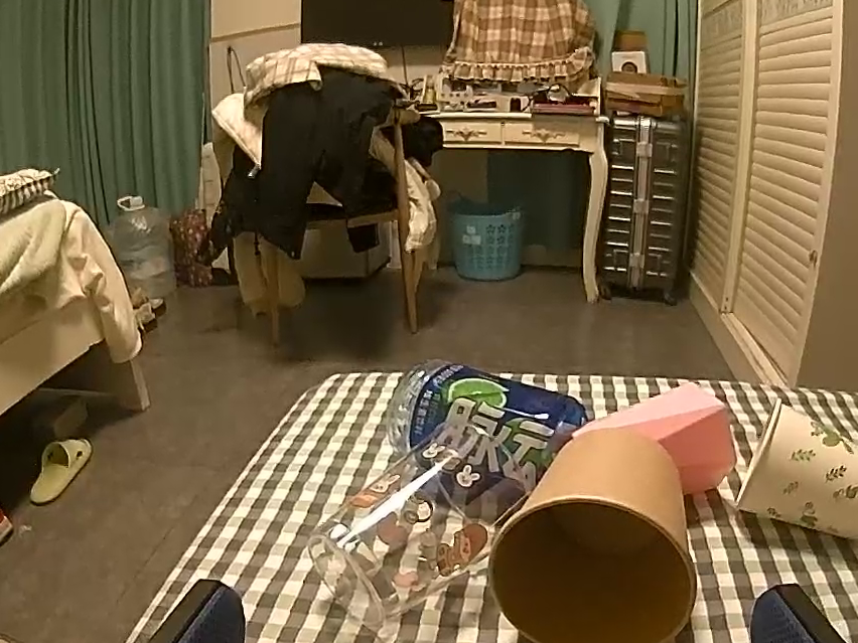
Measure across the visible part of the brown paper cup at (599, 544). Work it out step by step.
True span ≈ 8.3 cm
Endpoints: (490, 561), (687, 532)
Span in the image = sqrt((687 - 490)^2 + (561 - 532)^2) = 199 px
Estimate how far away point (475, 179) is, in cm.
255.7
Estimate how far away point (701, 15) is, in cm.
205.2
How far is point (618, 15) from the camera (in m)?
2.157
